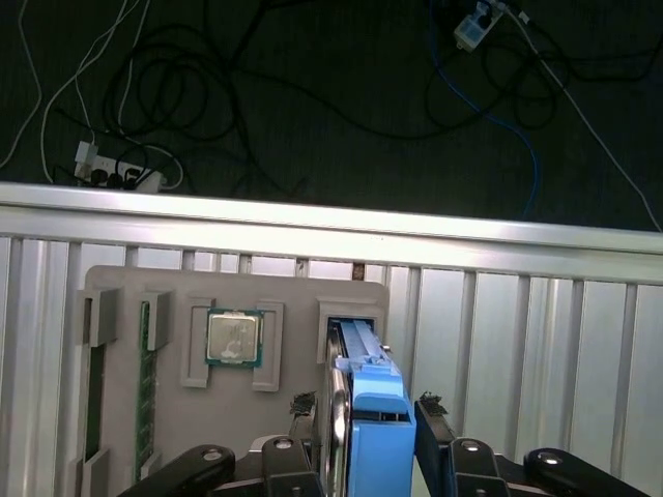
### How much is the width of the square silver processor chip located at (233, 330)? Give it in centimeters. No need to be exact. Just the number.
3

